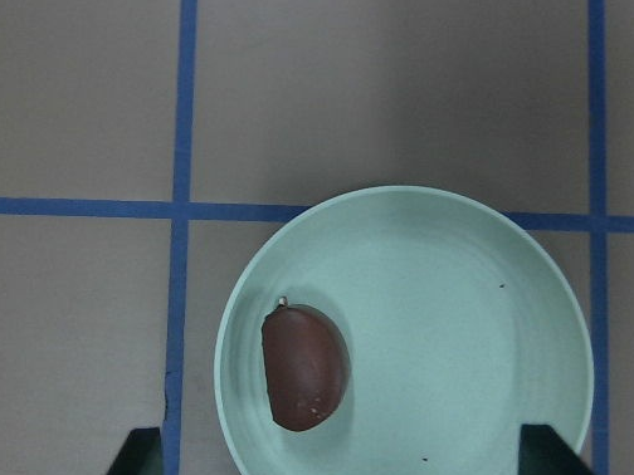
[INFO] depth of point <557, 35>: 34.5 centimeters
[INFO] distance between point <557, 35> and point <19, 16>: 31.6 centimeters
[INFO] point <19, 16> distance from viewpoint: 33.1 centimeters
